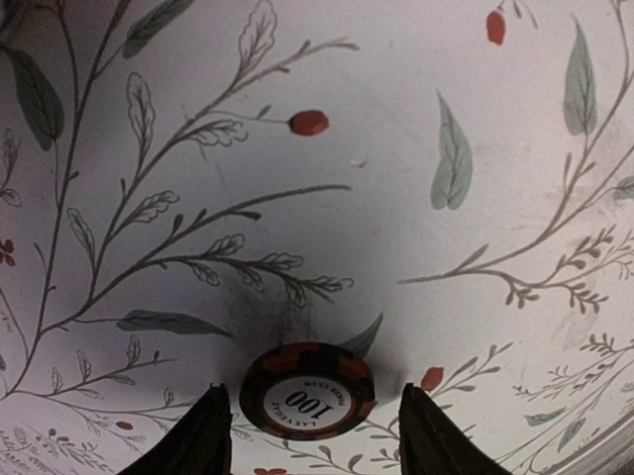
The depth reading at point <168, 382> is 0.094 m.
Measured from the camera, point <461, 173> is 0.072 m away.
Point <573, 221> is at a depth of 0.078 m.
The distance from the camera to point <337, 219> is 0.076 m.
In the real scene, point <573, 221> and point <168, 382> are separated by 0.133 m, point to point.
